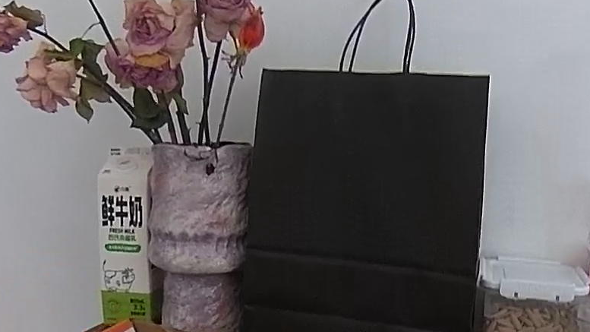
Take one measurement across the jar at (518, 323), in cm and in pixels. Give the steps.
Physical size ≈ 9.2 cm
Edges: (482, 321), (571, 328)
Apparent size = √((571 − 482)² + (328 − 321)²) = 89 px
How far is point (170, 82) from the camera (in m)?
0.532
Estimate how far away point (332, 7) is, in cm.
64.4
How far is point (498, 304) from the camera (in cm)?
55.1
